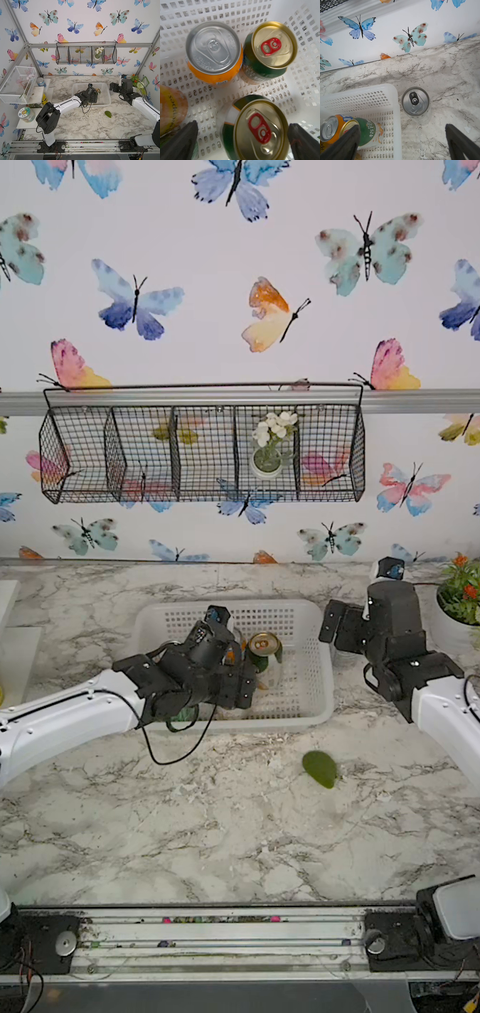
1. Can you tell me the distance from the gripper's fingers to the orange can @ 214,50? Report lengths in centimetres. No need to be exact.
7
2. For alignment with the dark green gold-topped can @ 259,133, is a left correction of the hand required? (Y/N)
N
